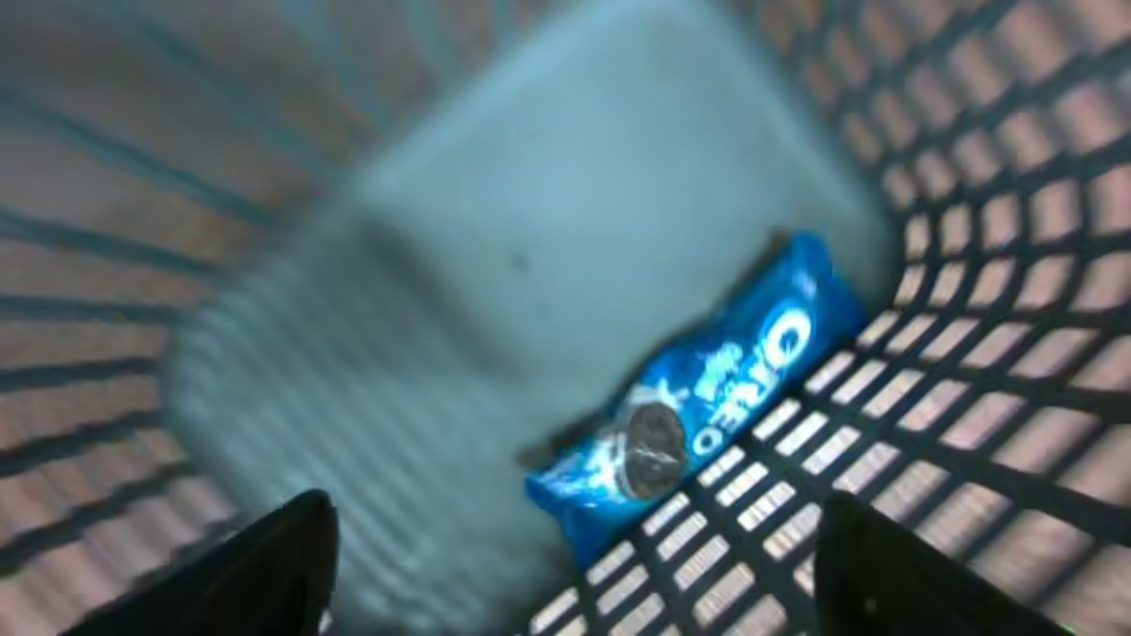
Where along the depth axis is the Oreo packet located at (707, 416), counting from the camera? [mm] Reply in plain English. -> The distance between the lens and the Oreo packet located at (707, 416) is 283 millimeters.
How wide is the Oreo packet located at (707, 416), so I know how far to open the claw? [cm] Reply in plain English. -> The Oreo packet located at (707, 416) measures 5.8 centimeters across.
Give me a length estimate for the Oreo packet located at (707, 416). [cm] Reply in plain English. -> The physical length of the Oreo packet located at (707, 416) comes to roughly 19.0 centimeters.
